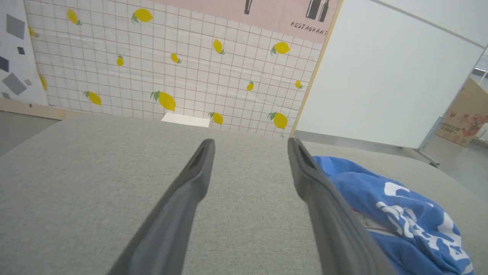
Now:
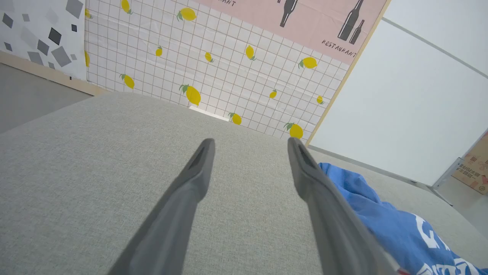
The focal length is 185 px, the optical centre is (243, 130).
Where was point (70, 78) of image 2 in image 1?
[30, 105]
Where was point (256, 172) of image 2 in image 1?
[239, 183]
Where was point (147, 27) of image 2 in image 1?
[101, 36]
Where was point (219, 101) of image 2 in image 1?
[196, 102]
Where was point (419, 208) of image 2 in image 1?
[410, 181]
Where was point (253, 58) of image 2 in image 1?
[222, 52]
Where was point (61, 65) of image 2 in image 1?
[16, 94]
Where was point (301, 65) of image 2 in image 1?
[273, 51]
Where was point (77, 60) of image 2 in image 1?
[32, 85]
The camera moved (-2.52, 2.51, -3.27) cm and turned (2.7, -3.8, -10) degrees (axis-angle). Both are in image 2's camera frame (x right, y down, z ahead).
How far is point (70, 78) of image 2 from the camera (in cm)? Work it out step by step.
Match in image 1: (30, 105)
Lens distortion: too large to triangulate
Depth ≈ 96.0 cm
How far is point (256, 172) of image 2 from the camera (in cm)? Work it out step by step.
Match in image 1: (239, 183)
Lens distortion: small
Without the rotation = (239, 183) rotated by (-2.7, 3.8, 10) degrees = (241, 192)
Disparity in y = 192 − 172 = 20 px
Pixels from centre = 192 − 130 = 62 px
Depth = (focal length × move down − pixels from centre × move ahead) / disparity = (185 × 2.51 − 62 × (-3.27)) / 20 = (464.35 − (-202.74)) / 20 = 667.09 / 20 = 33.4 cm
